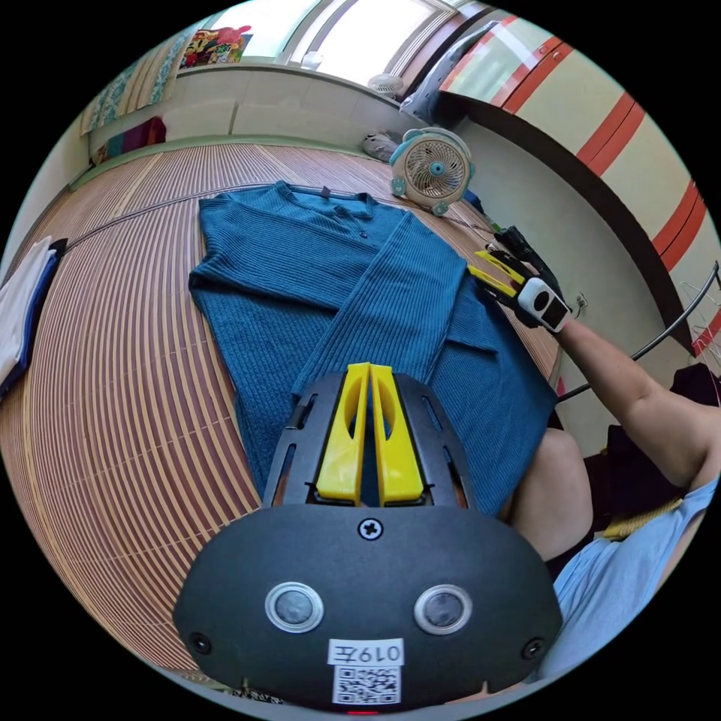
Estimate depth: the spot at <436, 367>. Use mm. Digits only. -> 305
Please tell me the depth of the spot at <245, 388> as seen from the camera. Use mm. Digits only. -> 164
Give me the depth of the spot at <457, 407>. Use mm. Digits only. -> 292
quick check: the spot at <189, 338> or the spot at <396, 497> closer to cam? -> spot at <396, 497>
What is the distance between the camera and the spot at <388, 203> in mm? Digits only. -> 585
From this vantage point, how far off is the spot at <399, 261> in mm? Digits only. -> 378
